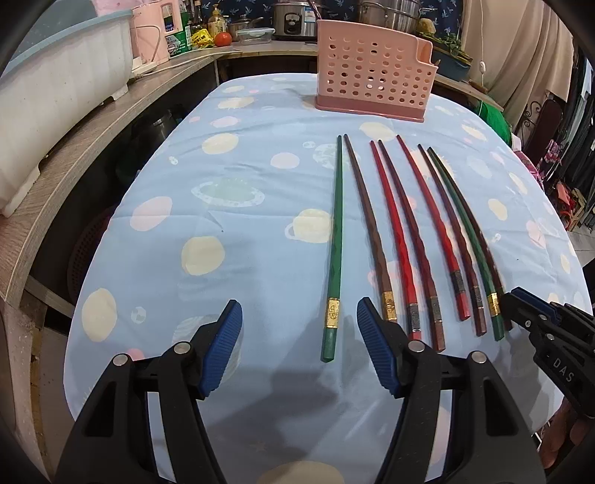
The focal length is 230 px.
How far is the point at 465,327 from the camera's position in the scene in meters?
0.129

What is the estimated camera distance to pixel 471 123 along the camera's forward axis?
14.00 inches

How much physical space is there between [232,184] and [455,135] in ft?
1.201

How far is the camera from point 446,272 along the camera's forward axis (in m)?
0.155

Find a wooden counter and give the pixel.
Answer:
(112, 123)

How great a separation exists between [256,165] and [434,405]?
9.21 inches

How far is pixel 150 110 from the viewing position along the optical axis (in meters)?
0.438

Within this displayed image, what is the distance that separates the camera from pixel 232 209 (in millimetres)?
189

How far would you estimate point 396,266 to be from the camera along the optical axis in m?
0.160

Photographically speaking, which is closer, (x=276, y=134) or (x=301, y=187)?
(x=301, y=187)

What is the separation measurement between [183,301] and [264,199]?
10.8 cm

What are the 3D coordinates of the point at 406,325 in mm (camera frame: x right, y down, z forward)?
(73, 57, 134)

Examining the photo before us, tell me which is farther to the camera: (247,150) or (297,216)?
(247,150)

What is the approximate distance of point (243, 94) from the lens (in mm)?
359

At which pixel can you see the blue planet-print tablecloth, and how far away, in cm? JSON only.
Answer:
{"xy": [238, 209], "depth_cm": 19.0}

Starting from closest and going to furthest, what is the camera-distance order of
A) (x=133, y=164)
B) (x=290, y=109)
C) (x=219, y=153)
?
(x=219, y=153), (x=290, y=109), (x=133, y=164)

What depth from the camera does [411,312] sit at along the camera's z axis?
13.7 centimetres

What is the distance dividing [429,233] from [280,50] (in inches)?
27.96

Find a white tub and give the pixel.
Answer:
(56, 86)

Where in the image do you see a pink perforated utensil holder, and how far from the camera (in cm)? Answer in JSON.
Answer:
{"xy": [372, 78], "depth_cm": 26.0}

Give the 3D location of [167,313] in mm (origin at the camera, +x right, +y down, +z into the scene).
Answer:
(-92, 51, 136)
